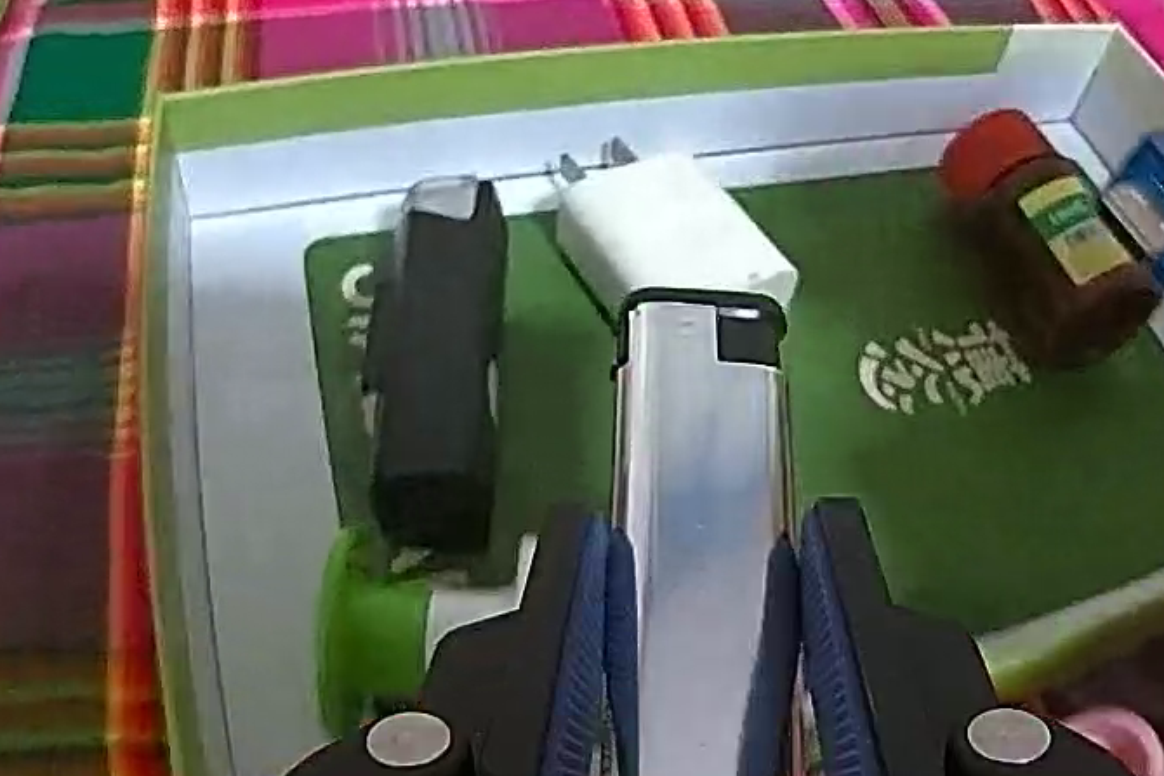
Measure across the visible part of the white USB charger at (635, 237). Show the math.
True size ≈ 4.1 cm
Endpoints: (557, 242), (763, 230)
Size in pixels = √((763 − 557)² + (242 − 230)²) = 206 px
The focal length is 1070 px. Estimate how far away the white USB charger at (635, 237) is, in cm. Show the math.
Depth = focal length × true size / size in pixels = 1070 × 4.1 / 206 = 21.3 cm
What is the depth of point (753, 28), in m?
0.300
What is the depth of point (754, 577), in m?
0.118
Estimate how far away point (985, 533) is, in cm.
19.6
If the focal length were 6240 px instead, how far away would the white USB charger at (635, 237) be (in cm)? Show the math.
Depth = focal length × true size / size in pixels = 6240 × 4.1 / 206 = 124.2 cm
